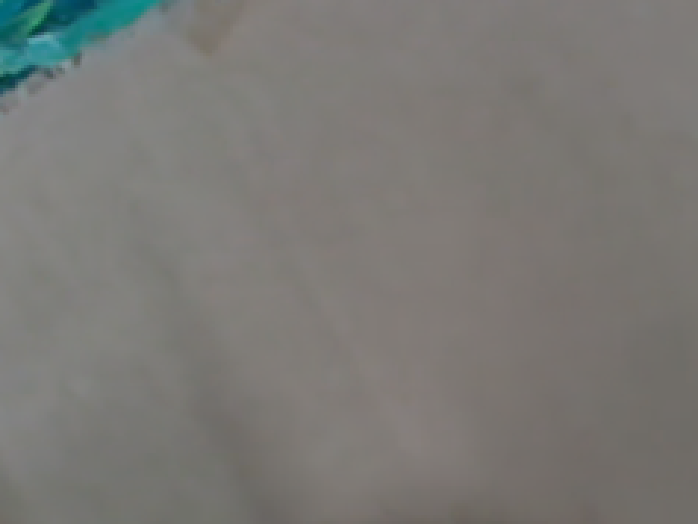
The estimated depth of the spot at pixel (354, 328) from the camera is 28.6 cm.
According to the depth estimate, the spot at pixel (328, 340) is 28.7 cm from the camera.
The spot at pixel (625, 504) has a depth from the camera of 27.6 cm.
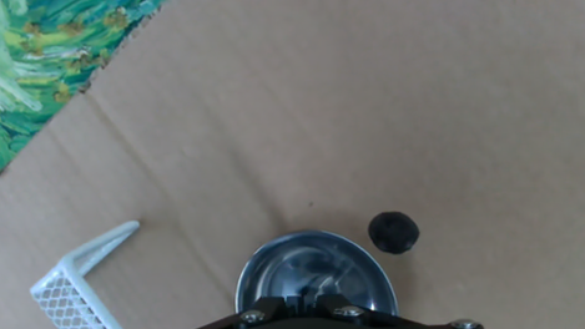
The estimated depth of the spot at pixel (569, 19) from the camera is 23.1 cm.
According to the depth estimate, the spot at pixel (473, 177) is 25.1 cm from the camera.
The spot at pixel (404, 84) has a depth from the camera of 25.3 cm.
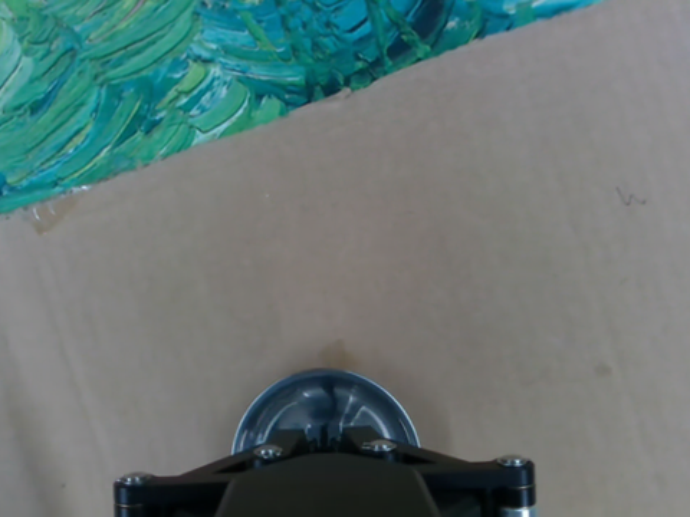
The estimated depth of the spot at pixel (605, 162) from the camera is 27.4 cm.
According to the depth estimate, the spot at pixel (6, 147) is 29.3 cm from the camera.
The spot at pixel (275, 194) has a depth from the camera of 28.2 cm.
